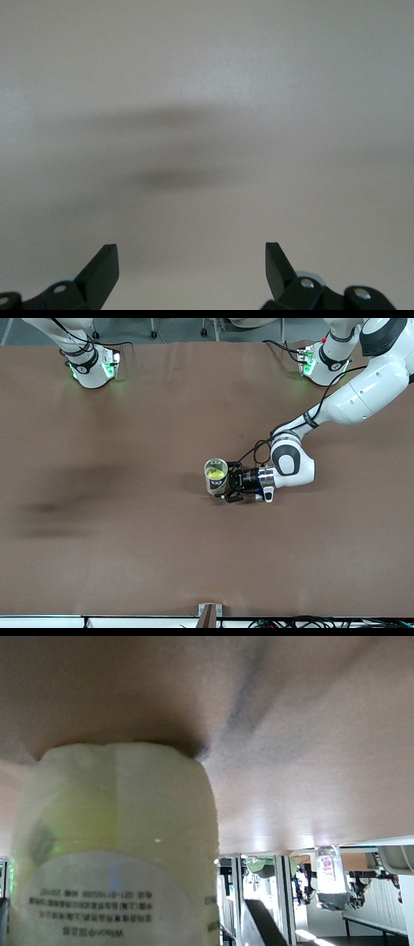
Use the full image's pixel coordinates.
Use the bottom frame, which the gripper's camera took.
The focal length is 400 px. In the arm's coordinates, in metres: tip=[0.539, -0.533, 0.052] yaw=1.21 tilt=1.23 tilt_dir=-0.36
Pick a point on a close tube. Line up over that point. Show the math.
Close tube: pixel (116, 881)
Spot straight below the gripper: (123, 778)
Gap right in the image ~ 0.002 m
Gap up in the image ~ 0.063 m (measured parallel to the ground, though from here the point appears below the landing spot)
Image right, in the arm's axes = (cos(yaw), sin(yaw)) = (cos(1.21), sin(1.21)) = (0.353, 0.936)
Image up, in the arm's axes = (-sin(yaw), cos(yaw)) = (-0.936, 0.353)
Move = gap right * image right + gap up * image up = 0.002 * (0.353, 0.936) + 0.063 * (-0.936, 0.353) = (-0.058, 0.024) m
Goal = tip + move = (0.539, -0.533) + (-0.058, 0.024) = (0.481, -0.509) m
Length of the move = sqrt((-0.058)**2 + 0.024**2) = 0.063 m
Lined up before moving (within 0.02 m)? 0.063 >= 0.02, so no
